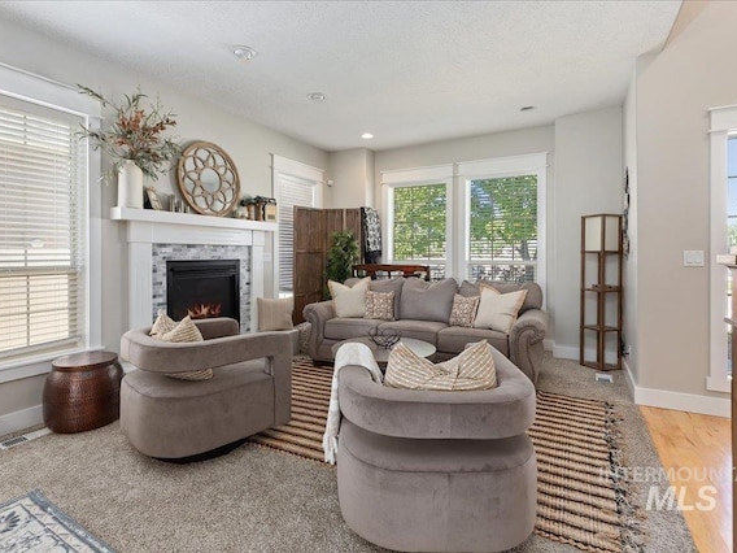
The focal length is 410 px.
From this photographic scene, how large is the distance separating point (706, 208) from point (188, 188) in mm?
4514

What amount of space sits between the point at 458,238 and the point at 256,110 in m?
3.11

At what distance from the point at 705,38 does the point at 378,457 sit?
3.90 meters

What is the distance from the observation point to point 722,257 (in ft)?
3.80

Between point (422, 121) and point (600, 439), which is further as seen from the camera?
point (422, 121)

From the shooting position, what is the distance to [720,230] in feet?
10.4

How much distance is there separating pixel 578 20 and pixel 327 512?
3.44 meters

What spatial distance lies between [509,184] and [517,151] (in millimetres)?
435

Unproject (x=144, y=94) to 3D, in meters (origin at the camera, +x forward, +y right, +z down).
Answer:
(3.65, -2.02, -1.65)

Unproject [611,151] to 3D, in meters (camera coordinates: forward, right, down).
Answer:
(4.67, 2.72, -1.40)

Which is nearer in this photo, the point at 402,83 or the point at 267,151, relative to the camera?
the point at 402,83

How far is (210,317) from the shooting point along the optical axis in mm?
4356

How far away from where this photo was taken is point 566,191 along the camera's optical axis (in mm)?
4918

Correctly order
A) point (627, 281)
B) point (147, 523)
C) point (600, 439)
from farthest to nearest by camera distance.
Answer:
point (627, 281), point (600, 439), point (147, 523)

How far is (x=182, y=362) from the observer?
228 cm

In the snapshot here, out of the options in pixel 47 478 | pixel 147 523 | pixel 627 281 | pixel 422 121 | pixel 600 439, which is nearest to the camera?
pixel 147 523

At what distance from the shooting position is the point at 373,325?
437 centimetres

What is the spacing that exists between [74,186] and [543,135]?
5.10 meters

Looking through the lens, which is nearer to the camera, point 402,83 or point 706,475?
point 706,475

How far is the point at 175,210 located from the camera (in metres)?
3.93

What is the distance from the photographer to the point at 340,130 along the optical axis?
5.31 metres

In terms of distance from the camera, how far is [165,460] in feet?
7.88

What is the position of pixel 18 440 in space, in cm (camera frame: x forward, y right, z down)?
(268, -234, 110)
